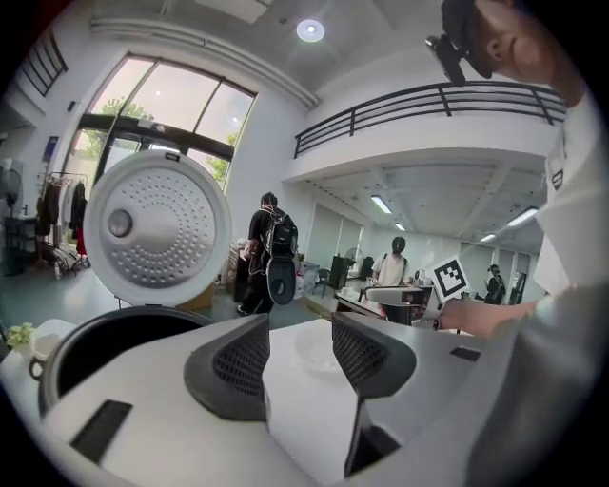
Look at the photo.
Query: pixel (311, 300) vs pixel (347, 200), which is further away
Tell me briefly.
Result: Farther: pixel (347, 200)
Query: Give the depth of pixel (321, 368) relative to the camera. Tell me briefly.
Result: 36 centimeters from the camera.
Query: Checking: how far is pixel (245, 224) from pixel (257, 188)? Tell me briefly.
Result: About 80 centimeters apart.
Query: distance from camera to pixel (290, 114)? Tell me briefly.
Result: It's 295 centimeters away.
